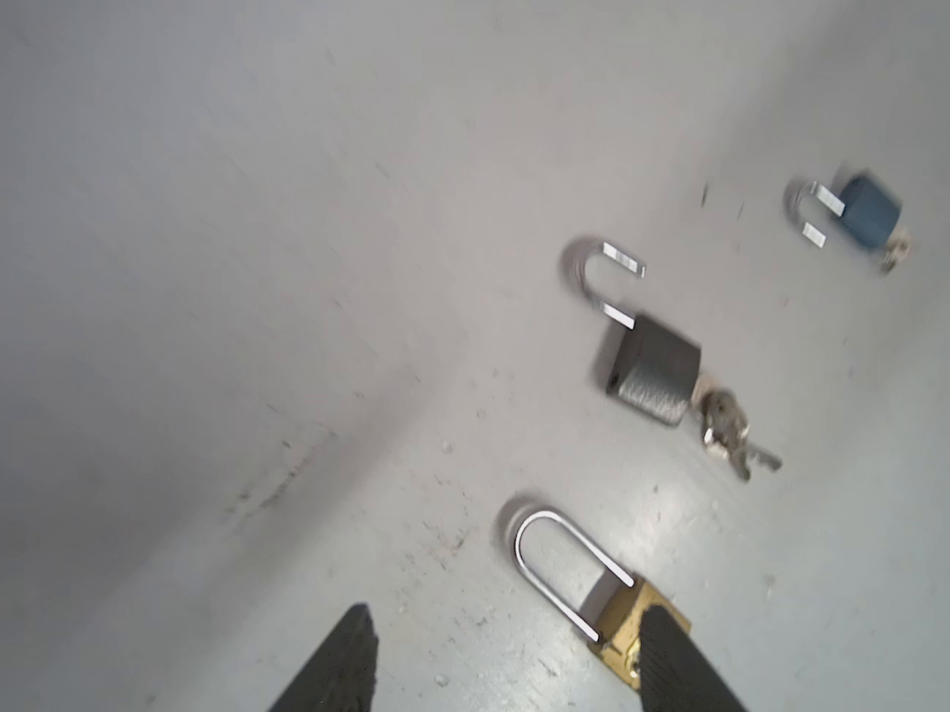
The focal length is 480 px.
Q: Does a band rising from the image's bottom edge touch the black padlock at pixel <652, 380> before it touches the thin silver metal shackle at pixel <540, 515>?
A: No.
Q: Should the operator aim the camera further right or left to frame the black padlock at pixel <652, 380> in the middle?
A: Right.
